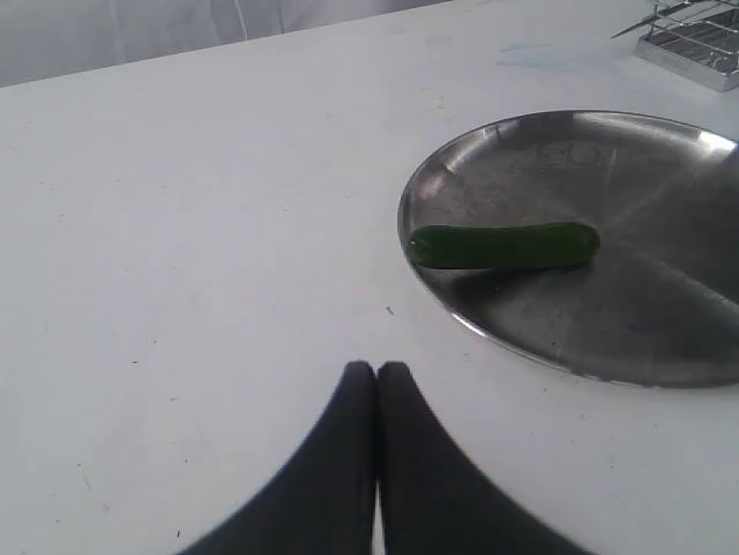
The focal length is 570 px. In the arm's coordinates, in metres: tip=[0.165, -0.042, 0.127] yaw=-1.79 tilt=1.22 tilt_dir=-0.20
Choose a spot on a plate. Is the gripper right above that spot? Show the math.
Plate: pixel (648, 315)
Where the gripper would land: below the picture
Gap right in the picture ~ 0.138 m
Gap up in the picture ~ 0.133 m
Picture right, in the arm's axes = (cos(yaw), sin(yaw)) = (cos(-1.79), sin(-1.79)) = (-0.217, -0.976)
Picture up, in the arm's axes = (-sin(yaw), cos(yaw)) = (0.976, -0.217)
Move = gap right * picture right + gap up * picture up = 0.138 * (-0.217, -0.976) + 0.133 * (0.976, -0.217) = (0.100, -0.164) m
New position = tip + move = (0.165, -0.042) + (0.100, -0.164) = (0.265, -0.206) m
Length of the move = sqrt(0.100**2 + (-0.164)**2) = 0.192 m
Lined up (within 0.02 m)? 0.192 >= 0.02, so no
